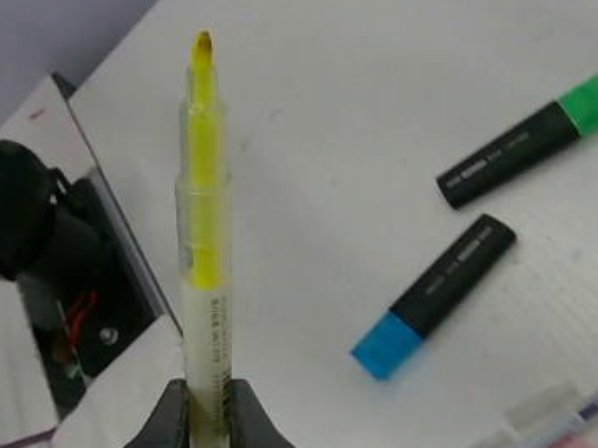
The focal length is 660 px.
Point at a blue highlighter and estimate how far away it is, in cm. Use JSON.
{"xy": [432, 299], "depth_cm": 34.6}
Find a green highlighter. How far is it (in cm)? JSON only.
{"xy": [541, 136], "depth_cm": 34.4}
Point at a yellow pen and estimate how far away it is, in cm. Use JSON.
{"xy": [202, 224], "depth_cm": 11.3}
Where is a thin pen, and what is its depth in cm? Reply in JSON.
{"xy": [541, 438], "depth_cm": 29.8}
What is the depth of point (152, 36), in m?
0.652
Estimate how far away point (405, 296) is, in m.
0.356
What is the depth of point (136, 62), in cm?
65.0
